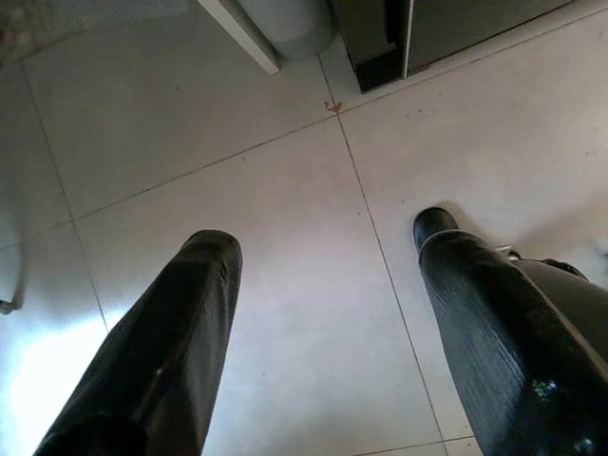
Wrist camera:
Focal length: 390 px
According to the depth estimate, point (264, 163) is 0.672m from the camera.
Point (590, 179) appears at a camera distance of 0.561m.
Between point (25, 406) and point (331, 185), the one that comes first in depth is point (331, 185).
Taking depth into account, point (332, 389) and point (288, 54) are 0.569m apart.
